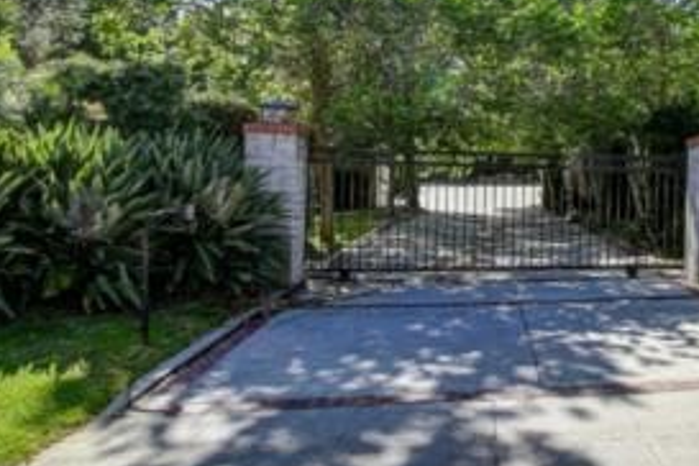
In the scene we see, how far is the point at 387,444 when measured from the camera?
11.9ft

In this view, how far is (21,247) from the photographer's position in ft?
19.8

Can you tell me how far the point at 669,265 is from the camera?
310 inches

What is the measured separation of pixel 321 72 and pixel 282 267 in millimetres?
4412

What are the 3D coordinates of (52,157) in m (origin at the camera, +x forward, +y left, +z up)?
(6.38, 2.44, 0.68)

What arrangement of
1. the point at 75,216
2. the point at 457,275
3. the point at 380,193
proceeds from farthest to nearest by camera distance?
1. the point at 380,193
2. the point at 457,275
3. the point at 75,216

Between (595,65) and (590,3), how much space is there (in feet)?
3.12

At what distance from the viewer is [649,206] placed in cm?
902

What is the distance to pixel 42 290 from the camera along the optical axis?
6.25 m

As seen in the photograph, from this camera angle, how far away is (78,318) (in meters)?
6.13

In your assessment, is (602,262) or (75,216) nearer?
(75,216)

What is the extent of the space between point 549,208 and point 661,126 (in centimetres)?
647

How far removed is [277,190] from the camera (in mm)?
7357

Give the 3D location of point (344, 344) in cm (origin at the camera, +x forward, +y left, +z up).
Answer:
(557, -1, -85)

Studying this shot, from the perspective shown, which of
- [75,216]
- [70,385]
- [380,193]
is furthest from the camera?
[380,193]

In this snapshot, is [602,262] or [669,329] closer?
[669,329]

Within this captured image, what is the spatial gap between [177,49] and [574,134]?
624 centimetres

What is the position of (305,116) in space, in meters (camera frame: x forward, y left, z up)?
(11.22, 0.61, 1.91)

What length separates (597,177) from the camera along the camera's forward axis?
11484mm

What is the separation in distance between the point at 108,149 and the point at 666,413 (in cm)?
511

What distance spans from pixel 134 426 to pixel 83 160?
2958mm

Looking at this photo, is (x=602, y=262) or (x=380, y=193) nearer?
(x=602, y=262)

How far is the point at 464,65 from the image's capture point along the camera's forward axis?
9.93m
